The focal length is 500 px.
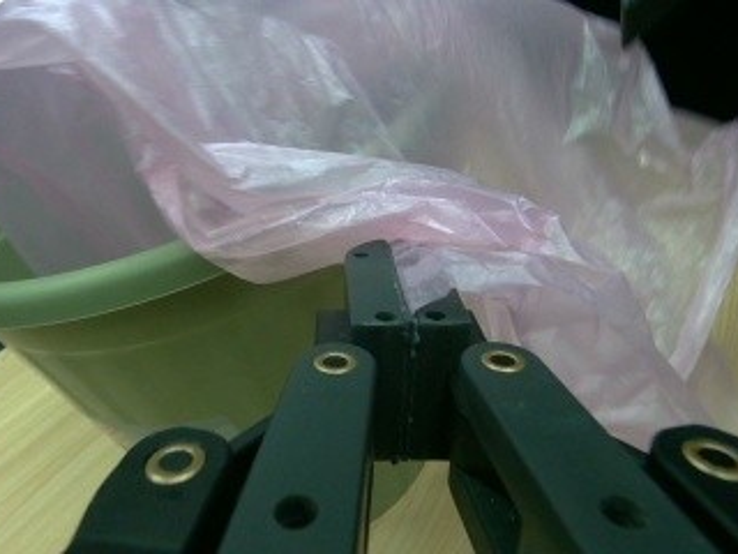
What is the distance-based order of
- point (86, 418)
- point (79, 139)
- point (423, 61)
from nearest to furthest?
point (79, 139)
point (423, 61)
point (86, 418)

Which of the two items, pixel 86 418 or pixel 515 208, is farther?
pixel 86 418

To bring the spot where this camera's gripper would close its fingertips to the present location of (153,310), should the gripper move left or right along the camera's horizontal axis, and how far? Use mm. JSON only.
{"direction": "left", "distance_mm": 62}

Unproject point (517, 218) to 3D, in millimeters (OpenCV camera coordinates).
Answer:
(37, -15, 128)

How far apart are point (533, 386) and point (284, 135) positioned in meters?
0.108

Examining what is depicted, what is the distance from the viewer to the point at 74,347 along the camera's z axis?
140 millimetres

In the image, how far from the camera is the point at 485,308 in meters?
0.115

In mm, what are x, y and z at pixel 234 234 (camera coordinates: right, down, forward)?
(-33, -10, 120)

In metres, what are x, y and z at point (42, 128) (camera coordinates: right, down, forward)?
(-0.097, -0.044, 0.144)

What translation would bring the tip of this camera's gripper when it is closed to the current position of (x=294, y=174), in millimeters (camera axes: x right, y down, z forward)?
(-24, -34, 17)

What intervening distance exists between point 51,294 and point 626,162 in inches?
6.51

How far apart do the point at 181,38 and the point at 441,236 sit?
0.312 ft

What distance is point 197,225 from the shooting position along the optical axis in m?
0.122

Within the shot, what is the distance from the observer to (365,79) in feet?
0.533

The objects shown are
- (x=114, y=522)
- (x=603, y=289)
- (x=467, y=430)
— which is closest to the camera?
(x=114, y=522)

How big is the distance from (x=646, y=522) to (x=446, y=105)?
140mm

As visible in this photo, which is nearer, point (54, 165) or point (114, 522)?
point (114, 522)

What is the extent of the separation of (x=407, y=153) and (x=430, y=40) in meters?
0.043

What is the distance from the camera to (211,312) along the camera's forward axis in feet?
0.468

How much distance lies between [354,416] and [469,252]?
70 mm

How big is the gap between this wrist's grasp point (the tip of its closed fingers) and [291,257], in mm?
28

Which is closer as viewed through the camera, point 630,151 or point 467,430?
point 467,430

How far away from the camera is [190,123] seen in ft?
0.442

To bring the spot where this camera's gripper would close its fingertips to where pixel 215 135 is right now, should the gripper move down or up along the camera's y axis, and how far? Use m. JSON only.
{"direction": "up", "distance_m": 0.047}

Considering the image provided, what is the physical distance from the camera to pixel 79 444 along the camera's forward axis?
33.9 cm

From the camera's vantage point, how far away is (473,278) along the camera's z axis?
0.116 m

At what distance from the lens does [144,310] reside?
0.422 feet
